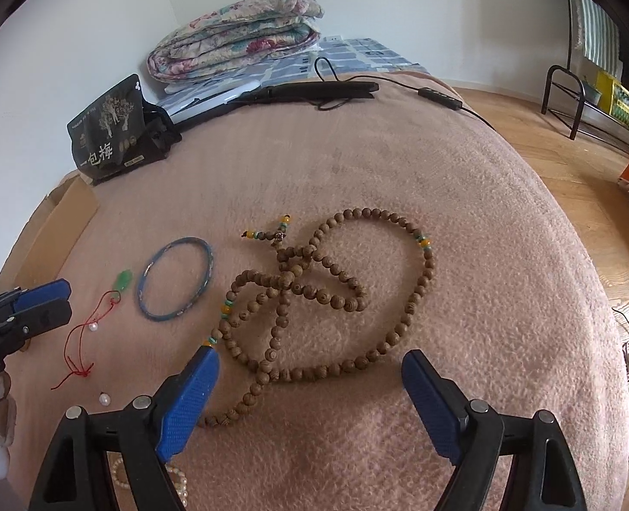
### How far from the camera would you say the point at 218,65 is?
850 mm.

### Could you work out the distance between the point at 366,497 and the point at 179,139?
495 mm.

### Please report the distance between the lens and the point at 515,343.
109 mm.

